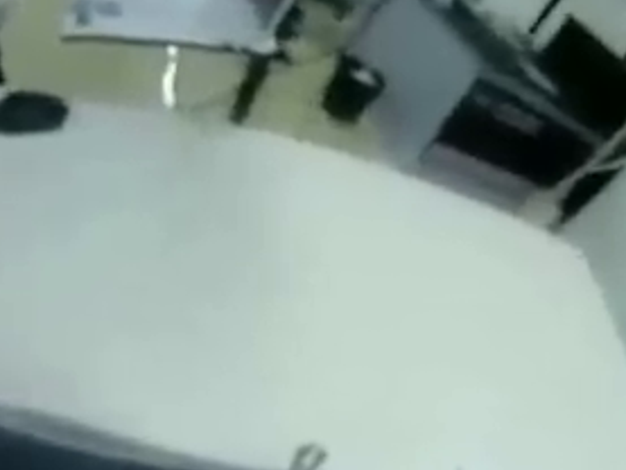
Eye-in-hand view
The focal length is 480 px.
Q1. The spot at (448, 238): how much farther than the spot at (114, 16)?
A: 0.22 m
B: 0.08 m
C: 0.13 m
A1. A: 0.22 m

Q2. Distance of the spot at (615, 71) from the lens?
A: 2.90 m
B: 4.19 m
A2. A: 2.90 m

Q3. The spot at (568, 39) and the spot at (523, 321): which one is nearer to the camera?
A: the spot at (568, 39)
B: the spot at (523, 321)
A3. B: the spot at (523, 321)

